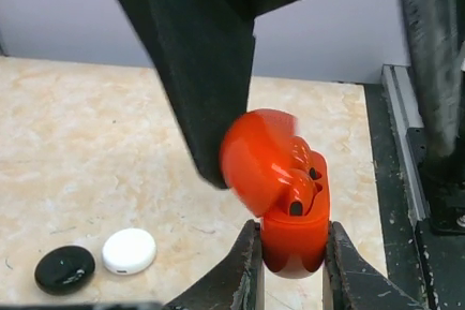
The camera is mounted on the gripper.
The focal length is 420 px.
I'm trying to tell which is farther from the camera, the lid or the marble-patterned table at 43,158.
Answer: The marble-patterned table is the more distant one.
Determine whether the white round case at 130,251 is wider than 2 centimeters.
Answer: Yes
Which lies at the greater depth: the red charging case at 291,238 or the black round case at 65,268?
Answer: The black round case, I'd say.
